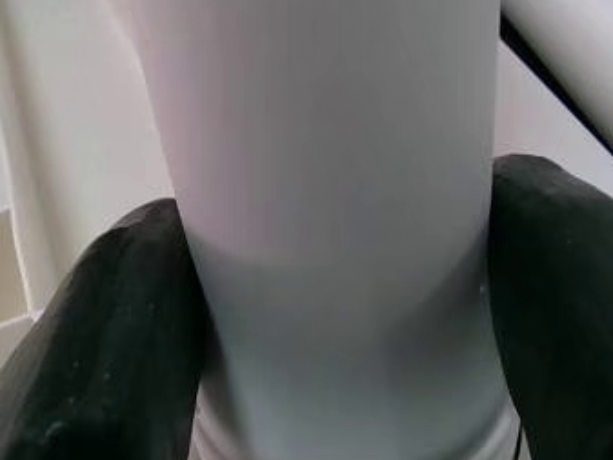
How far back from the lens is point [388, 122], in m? 0.068 m.
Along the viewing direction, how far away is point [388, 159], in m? 0.069 m.
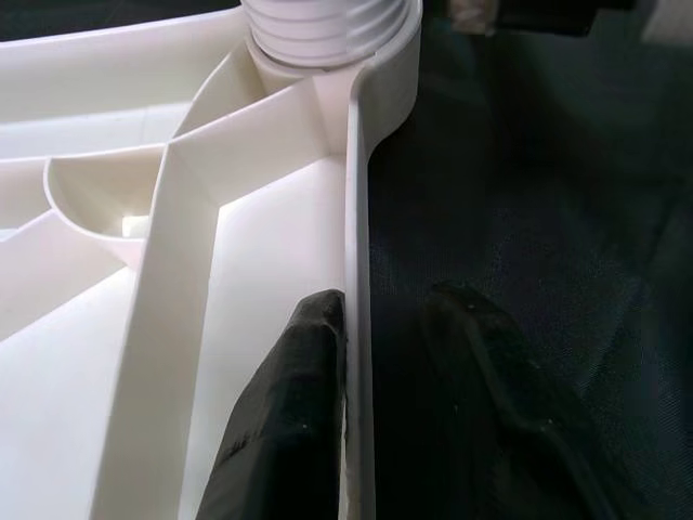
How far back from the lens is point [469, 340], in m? 0.078 m.
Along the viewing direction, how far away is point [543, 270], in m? 0.094 m.
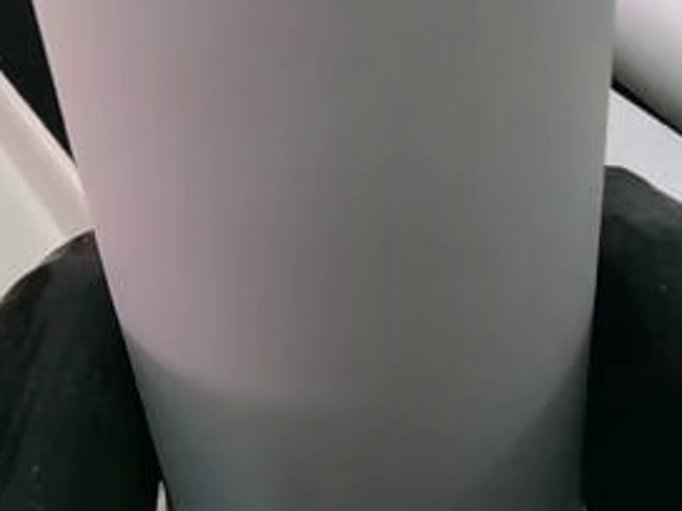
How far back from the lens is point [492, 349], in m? 0.066 m.
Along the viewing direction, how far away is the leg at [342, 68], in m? 0.055 m.
